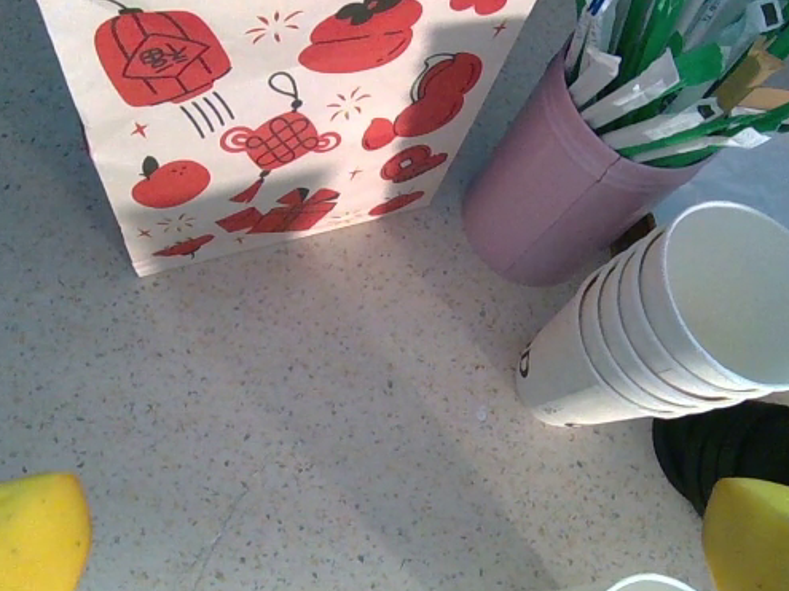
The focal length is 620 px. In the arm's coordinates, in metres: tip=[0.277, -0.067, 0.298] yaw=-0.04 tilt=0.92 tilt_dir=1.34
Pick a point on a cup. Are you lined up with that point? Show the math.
Cup: pixel (738, 303)
Going straight down, the gripper lands at: (269, 548)
Offset right in the image ≈ 0.210 m
Offset up in the image ≈ 0.111 m
Image right, in the arm's axes = (cos(yaw), sin(yaw)) = (cos(-0.04), sin(-0.04)) = (0.999, -0.040)
Image up, in the arm's axes = (-sin(yaw), cos(yaw)) = (0.040, 0.999)
Move = offset right × image right + offset up × image up = 0.210 × (0.999, -0.040) + 0.111 × (0.040, 0.999) = (0.214, 0.102) m
New position = tip + move = (0.277, -0.067) + (0.214, 0.102) = (0.491, 0.035) m
Distance to move = √(0.214² + 0.102²) = 0.237 m
Lined up (within 0.02 m)? 0.237 ≥ 0.02, so no
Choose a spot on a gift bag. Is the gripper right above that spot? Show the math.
Gift bag: pixel (281, 64)
Going straight down, the gripper lands at: (269, 548)
Offset right in the image ≈ -0.022 m
Offset up in the image ≈ 0.185 m
Image right, in the arm's axes = (cos(yaw), sin(yaw)) = (cos(-0.04), sin(-0.04)) = (0.999, -0.040)
Image up, in the arm's axes = (-sin(yaw), cos(yaw)) = (0.040, 0.999)
Move = offset right × image right + offset up × image up = -0.022 × (0.999, -0.040) + 0.185 × (0.040, 0.999) = (-0.015, 0.186) m
New position = tip + move = (0.277, -0.067) + (-0.015, 0.186) = (0.262, 0.119) m
Distance to move = √((-0.015)² + 0.186²) = 0.187 m
Lined up (within 0.02 m)? 0.187 ≥ 0.02, so no
